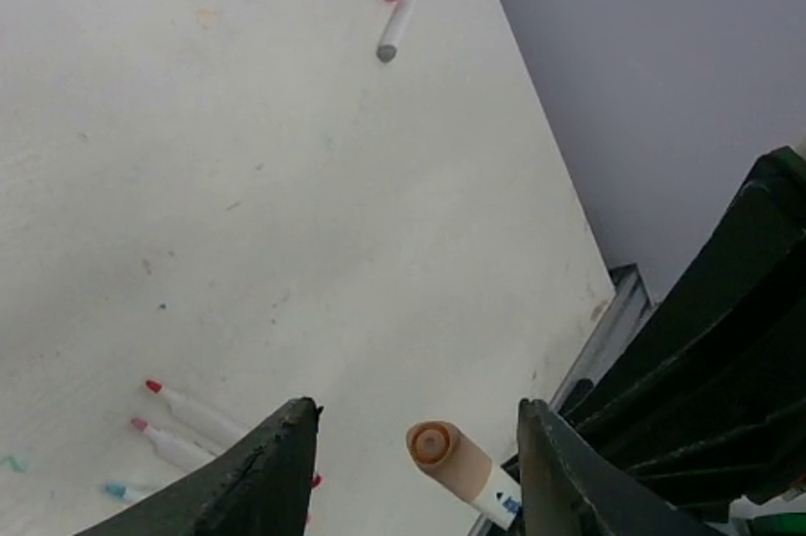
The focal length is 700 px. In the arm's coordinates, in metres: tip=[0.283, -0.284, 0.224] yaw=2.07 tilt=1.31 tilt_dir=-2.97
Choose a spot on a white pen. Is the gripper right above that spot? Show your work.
White pen: pixel (391, 38)
Spot straight below the gripper: (21, 452)
Gap right in the picture ≈ 0.191 m
Gap up in the picture ≈ 0.307 m
Picture right, in the arm's axes = (cos(yaw), sin(yaw)) = (cos(2.07), sin(2.07)) = (-0.479, 0.878)
Picture up, in the arm's axes = (-sin(yaw), cos(yaw)) = (-0.878, -0.479)
Move = gap right × picture right + gap up × picture up = 0.191 × (-0.479, 0.878) + 0.307 × (-0.878, -0.479) = (-0.361, 0.021) m
Target = tip + move = (0.283, -0.284) + (-0.361, 0.021) = (-0.078, -0.263) m
Distance to move = √((-0.361)² + 0.021²) = 0.362 m
Lined up (within 0.02 m)? 0.362 ≥ 0.02, so no
